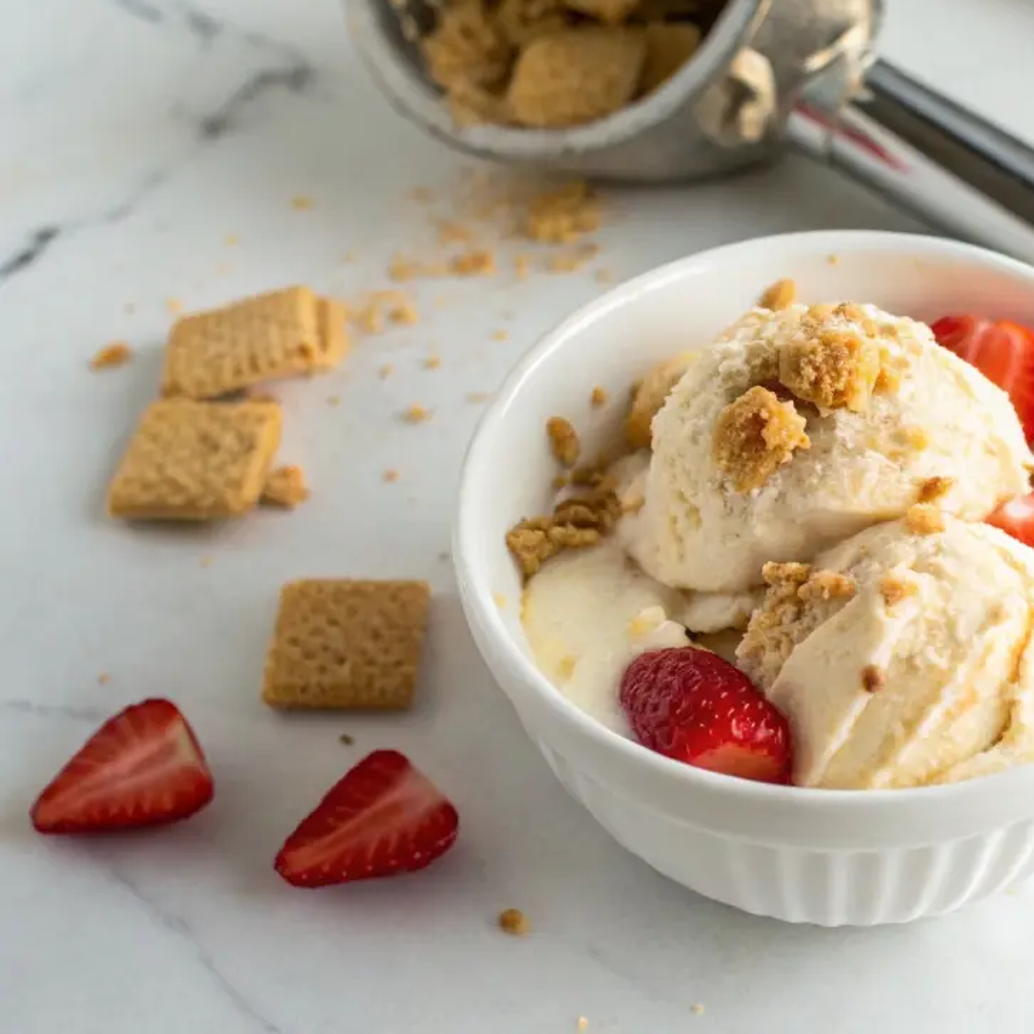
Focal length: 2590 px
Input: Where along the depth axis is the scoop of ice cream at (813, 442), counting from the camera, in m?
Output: Roughly 0.39 m from the viewpoint.
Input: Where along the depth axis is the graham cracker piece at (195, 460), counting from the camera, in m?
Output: Roughly 0.48 m from the viewpoint.
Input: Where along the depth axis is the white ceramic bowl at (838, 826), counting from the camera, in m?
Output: Roughly 0.36 m from the viewpoint.
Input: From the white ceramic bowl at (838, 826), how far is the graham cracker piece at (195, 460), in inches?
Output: Straight line: 7 in.
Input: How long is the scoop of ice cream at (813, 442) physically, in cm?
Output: 6 cm.
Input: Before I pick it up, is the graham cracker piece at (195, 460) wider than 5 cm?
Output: no
